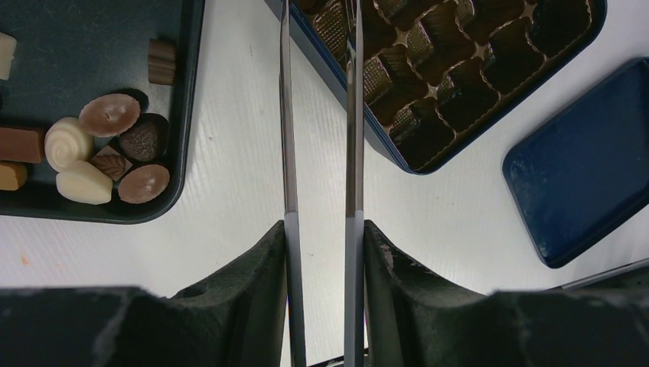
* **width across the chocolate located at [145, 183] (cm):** 2.5
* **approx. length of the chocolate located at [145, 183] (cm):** 3.7
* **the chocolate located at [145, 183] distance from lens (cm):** 23.1
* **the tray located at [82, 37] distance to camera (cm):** 20.5
